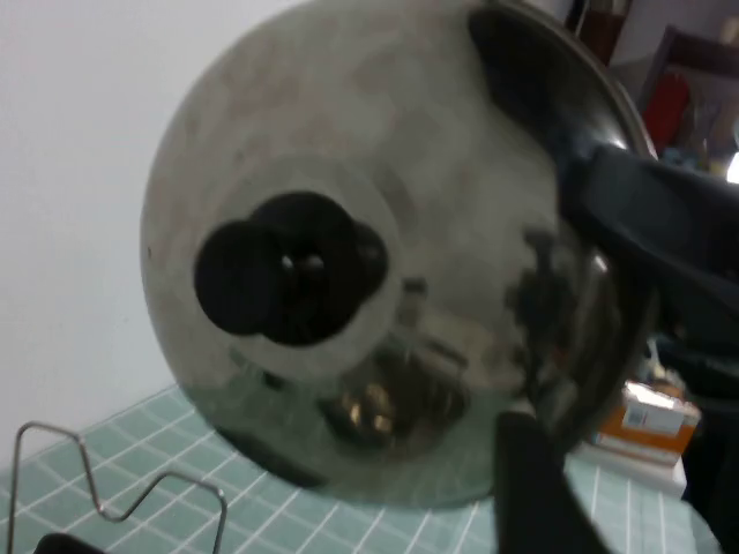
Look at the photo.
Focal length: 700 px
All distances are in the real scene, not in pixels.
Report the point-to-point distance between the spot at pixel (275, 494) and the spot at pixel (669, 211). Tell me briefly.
Straight line: 55.4 centimeters.
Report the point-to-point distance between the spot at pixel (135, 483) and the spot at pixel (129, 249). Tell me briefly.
Straight line: 23.4 centimeters.
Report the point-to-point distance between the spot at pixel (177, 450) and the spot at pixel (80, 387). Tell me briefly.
Straight line: 12.8 centimeters.
